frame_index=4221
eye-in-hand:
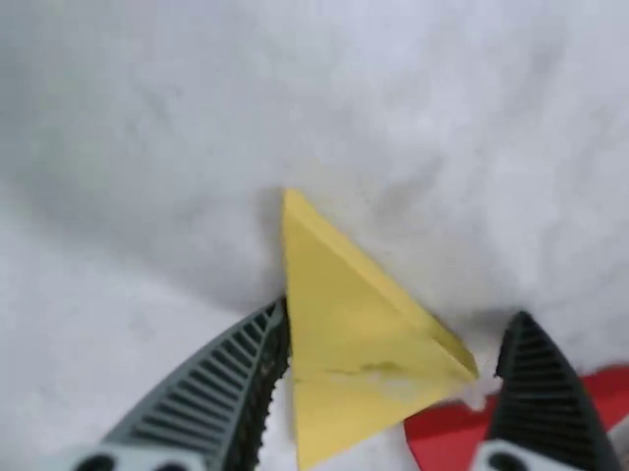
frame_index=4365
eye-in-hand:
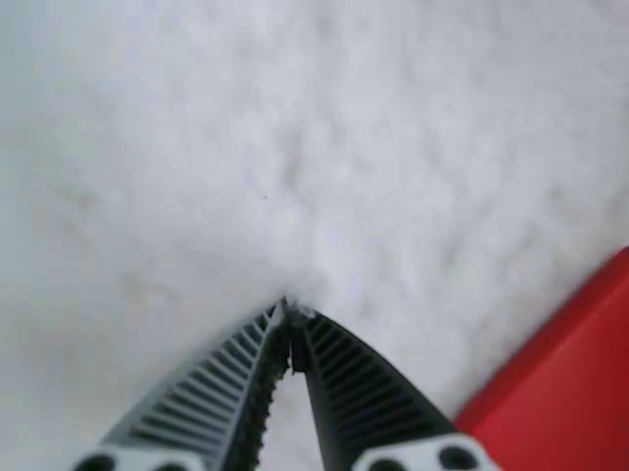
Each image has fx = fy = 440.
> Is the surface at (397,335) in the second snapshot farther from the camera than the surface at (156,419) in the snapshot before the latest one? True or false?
true
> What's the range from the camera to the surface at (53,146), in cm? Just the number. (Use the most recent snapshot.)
10.7
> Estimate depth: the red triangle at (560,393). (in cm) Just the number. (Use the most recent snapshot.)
11.0
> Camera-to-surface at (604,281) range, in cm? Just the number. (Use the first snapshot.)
10.6
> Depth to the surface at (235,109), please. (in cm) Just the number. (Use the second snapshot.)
10.4
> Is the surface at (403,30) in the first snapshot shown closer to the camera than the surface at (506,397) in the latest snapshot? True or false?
true
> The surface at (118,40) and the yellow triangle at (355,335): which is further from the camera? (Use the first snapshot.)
yellow triangle at (355,335)
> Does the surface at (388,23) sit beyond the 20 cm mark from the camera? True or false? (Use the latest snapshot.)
false
